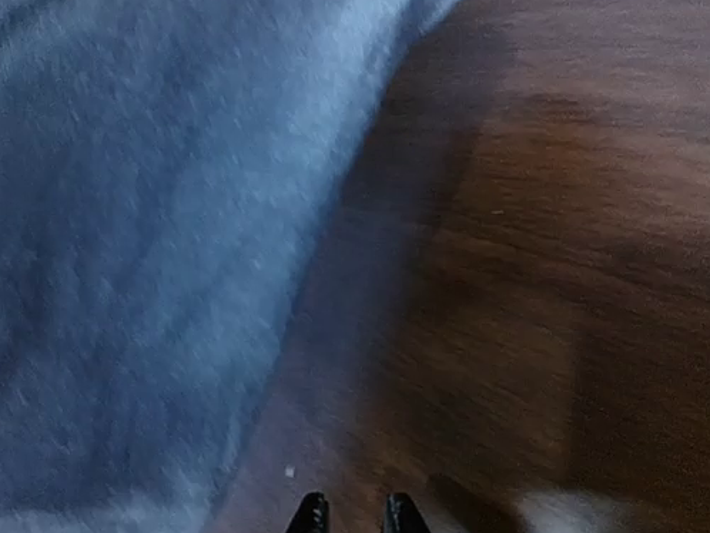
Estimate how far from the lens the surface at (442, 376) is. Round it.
approximately 11 cm

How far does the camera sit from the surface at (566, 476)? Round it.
approximately 8 cm

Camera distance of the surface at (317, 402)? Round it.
approximately 14 cm

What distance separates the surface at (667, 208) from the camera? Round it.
approximately 8 cm

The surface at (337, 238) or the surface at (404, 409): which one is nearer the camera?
the surface at (404, 409)

